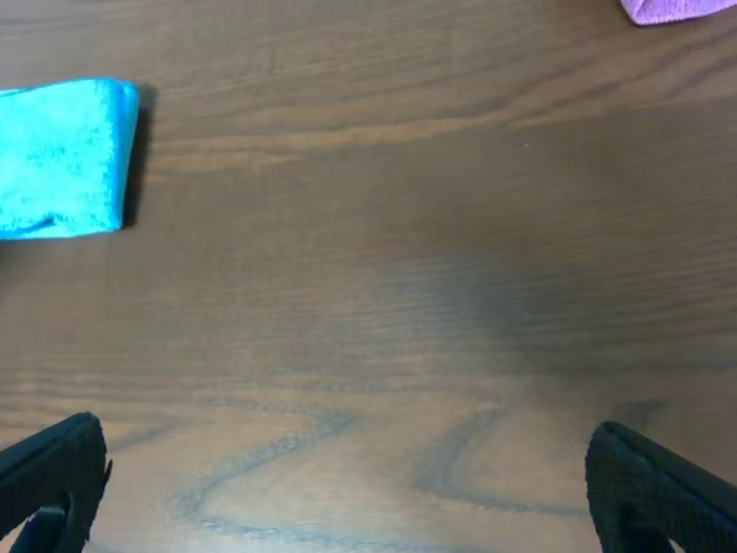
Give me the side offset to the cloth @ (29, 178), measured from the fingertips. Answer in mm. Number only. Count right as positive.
-230
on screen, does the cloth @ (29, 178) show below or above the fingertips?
above
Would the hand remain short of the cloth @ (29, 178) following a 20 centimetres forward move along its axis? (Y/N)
Y
